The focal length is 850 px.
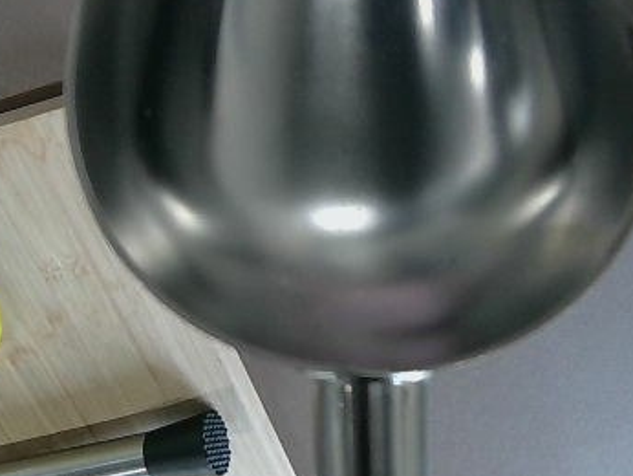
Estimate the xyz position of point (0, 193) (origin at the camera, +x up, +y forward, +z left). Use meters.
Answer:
(0.019, 0.360, 0.135)

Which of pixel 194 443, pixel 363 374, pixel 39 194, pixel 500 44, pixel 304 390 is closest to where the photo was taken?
pixel 363 374

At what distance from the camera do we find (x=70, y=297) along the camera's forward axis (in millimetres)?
389

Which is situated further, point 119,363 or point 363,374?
point 119,363

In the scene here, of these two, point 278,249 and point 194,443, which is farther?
point 194,443

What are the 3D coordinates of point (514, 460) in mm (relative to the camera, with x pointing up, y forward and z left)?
(-119, 457, -106)

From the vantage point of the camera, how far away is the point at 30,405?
0.428 m

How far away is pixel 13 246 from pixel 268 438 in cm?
16.2

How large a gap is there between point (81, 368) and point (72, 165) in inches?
4.48

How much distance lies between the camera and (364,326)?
0.383 feet

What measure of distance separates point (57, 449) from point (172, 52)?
364 mm

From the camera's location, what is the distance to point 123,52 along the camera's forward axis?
0.428 feet

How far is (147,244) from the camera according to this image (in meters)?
0.125

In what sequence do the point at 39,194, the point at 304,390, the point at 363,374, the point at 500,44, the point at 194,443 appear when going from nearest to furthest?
the point at 363,374, the point at 500,44, the point at 39,194, the point at 194,443, the point at 304,390

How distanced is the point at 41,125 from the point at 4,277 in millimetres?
83

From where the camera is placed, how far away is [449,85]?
0.125 m

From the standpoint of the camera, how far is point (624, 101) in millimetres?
141

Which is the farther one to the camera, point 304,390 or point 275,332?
point 304,390

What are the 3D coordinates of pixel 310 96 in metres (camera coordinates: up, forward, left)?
(0.020, 0.122, 0.001)

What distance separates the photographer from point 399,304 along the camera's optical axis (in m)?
0.118

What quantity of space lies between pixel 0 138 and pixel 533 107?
0.889 feet

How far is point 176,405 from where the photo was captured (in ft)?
1.393

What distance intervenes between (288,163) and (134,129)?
0.084ft
